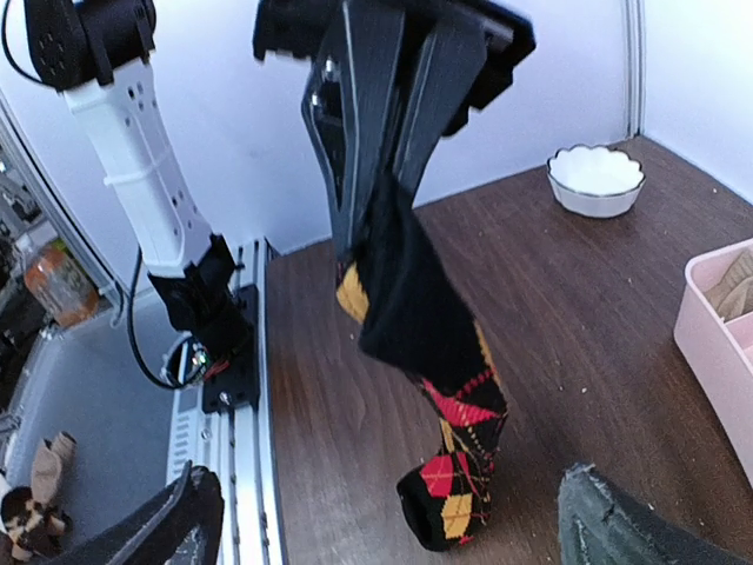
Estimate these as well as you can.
Please check if the fingers are aligned to the argyle sock at (x=421, y=330) within 0.7 in. (yes/no) No
Left/right offset of the pink compartment tray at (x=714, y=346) with respect to the end effector? Right: 10.3 in
What is the projected distance from the fingertips to the pink compartment tray along the approach direction? About 5.3 in
Report the distance the argyle sock at (x=421, y=330) lies ahead of the fingertips along the gripper's heading. About 0.6 in
